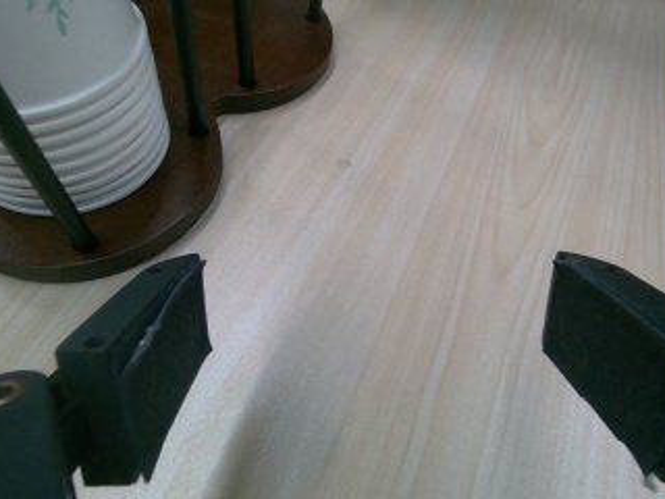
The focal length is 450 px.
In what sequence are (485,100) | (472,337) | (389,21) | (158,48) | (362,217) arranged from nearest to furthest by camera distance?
(472,337)
(362,217)
(158,48)
(485,100)
(389,21)

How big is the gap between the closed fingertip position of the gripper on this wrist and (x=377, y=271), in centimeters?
6.2

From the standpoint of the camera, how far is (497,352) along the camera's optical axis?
0.163m

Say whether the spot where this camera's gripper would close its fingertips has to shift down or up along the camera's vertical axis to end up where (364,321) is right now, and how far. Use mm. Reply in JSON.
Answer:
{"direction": "down", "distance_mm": 18}

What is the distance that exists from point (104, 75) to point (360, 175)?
10.6 centimetres

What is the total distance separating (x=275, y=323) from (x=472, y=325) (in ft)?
0.239

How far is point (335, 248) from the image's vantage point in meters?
0.179

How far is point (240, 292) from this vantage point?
0.539 feet

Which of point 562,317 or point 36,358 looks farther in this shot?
point 36,358

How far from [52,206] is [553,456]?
0.173m

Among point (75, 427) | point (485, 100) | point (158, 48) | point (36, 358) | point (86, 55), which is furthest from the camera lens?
point (485, 100)

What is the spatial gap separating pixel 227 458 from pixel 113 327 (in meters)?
0.084

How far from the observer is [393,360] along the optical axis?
15.7 centimetres

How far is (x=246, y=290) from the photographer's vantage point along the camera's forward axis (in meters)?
0.165

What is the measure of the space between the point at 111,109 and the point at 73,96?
12 mm

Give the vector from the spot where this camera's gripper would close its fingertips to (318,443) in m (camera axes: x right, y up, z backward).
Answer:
(-0.014, -0.053, -0.027)

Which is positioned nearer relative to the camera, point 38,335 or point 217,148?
point 38,335

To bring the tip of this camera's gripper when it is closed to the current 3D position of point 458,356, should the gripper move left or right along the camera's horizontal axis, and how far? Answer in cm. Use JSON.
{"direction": "right", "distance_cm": 3.5}

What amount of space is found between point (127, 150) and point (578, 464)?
0.183 meters

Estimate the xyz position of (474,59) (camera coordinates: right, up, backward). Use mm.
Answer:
(81, 109, -257)

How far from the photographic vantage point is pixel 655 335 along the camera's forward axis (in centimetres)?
6.7

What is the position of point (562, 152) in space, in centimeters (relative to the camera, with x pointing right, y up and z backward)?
(11.4, 4.8, -22.3)

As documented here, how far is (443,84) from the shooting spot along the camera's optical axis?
0.793 ft

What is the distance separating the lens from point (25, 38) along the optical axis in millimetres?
110

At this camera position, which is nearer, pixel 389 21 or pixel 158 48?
pixel 158 48

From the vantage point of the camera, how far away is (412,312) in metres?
0.168

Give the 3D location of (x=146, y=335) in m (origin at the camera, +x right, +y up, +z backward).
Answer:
(-0.030, -0.014, -0.073)
